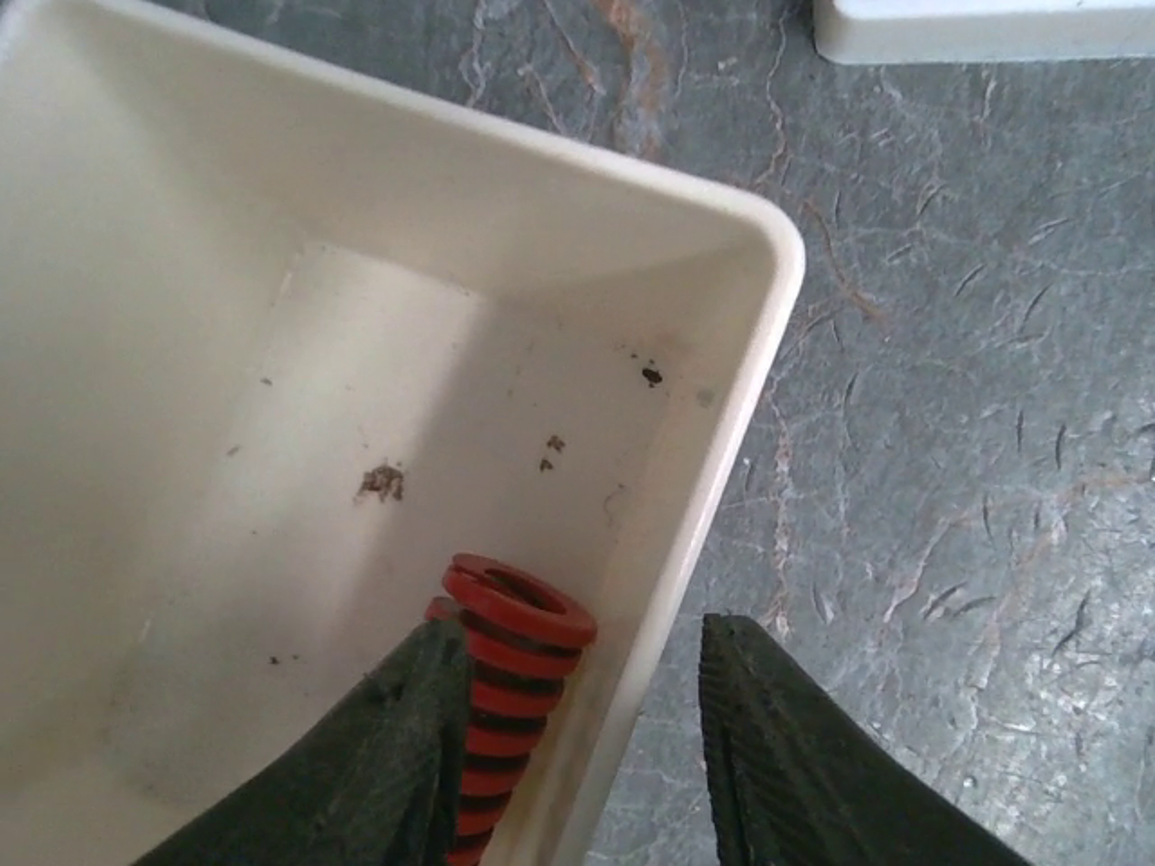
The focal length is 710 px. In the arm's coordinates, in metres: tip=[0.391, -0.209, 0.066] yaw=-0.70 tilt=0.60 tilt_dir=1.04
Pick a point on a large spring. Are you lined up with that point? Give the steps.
Large spring: at (515, 677)
Where the gripper would land if lowered vertically: (623, 639)
Error right in the image: about -0.015 m
Error up in the image: about -0.002 m
Image right, in the arm's axes = (cos(yaw), sin(yaw)) = (cos(-0.70), sin(-0.70)) = (0.765, -0.644)
Image up, in the arm's axes = (-sin(yaw), cos(yaw)) = (0.644, 0.765)
Move = error right * image right + error up * image up = -0.015 * (0.765, -0.644) + (-0.002) * (0.644, 0.765) = (-0.013, 0.008) m
Target = tip + move = (0.391, -0.209) + (-0.013, 0.008) = (0.378, -0.201) m
Distance to move = sqrt((-0.013)^2 + 0.008^2) = 0.015 m
Lined up (within 0.02 m)? 0.015 < 0.02, so yes
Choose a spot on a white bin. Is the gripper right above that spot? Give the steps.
White bin: at (722, 237)
Where the gripper would land if lowered vertically: (623, 639)
Error right in the image: about 0.018 m
Error up in the image: about 0.057 m
Image right, in the arm's axes = (cos(yaw), sin(yaw)) = (cos(-0.70), sin(-0.70)) = (0.765, -0.644)
Image up, in the arm's axes = (-sin(yaw), cos(yaw)) = (0.644, 0.765)
Move = error right * image right + error up * image up = 0.018 * (0.765, -0.644) + 0.057 * (0.644, 0.765) = (0.050, 0.032) m
Target = tip + move = (0.391, -0.209) + (0.050, 0.032) = (0.441, -0.177) m
Distance to move = sqrt(0.050^2 + 0.032^2) = 0.059 m
Lined up (within 0.02 m)? 0.059 >= 0.02, so no
